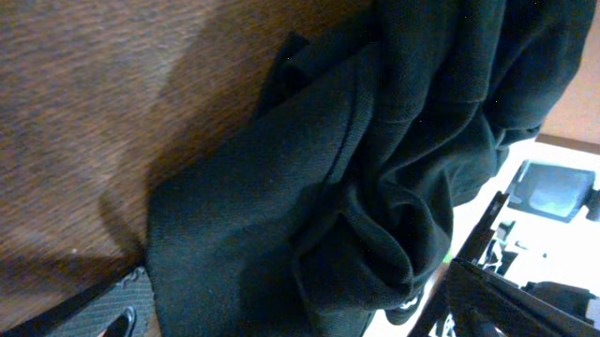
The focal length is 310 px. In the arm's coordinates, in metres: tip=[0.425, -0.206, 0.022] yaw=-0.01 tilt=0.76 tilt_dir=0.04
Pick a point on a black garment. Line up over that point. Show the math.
Black garment: at (301, 224)
Where the gripper would land: (259, 246)
Gap right in the picture ≈ 0.017 m
Gap up in the picture ≈ 0.004 m
Picture right, in the arm's axes = (cos(yaw), sin(yaw)) = (cos(-0.01), sin(-0.01)) = (1.000, -0.010)
Picture up, in the arm's axes = (-sin(yaw), cos(yaw)) = (0.010, 1.000)
Move = gap right × picture right + gap up × picture up = 0.017 × (1.000, -0.010) + 0.004 × (0.010, 1.000) = (0.017, 0.004) m
Goal = tip + move = (0.425, -0.206) + (0.017, 0.004) = (0.442, -0.202) m
Length of the move = √(0.017² + 0.004²) = 0.017 m
Lined up before moving (within 0.02 m)? 0.017 < 0.02, so yes
